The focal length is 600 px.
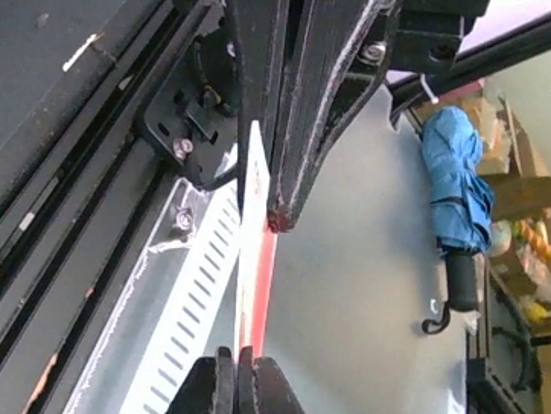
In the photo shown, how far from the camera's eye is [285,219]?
0.440 feet

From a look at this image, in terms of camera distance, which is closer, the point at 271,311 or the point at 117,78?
the point at 117,78

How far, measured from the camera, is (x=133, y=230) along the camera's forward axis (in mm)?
356

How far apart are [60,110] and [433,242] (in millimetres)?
524

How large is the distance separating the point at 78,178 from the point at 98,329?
86 millimetres

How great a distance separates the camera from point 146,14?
42.9cm

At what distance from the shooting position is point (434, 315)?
683 mm

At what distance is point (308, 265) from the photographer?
0.501m

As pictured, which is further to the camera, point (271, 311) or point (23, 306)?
point (271, 311)

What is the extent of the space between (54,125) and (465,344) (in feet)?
1.873

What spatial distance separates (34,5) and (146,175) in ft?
0.407

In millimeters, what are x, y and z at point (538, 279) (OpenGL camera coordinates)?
(1559, -428, -3691)

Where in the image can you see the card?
(257,267)

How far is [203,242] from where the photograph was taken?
39.9 centimetres

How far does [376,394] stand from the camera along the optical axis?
0.531 metres

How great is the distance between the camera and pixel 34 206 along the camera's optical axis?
0.312m

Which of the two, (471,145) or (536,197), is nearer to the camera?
(471,145)

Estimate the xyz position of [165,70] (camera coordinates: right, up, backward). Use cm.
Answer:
(-7.9, 9.7, -41.6)
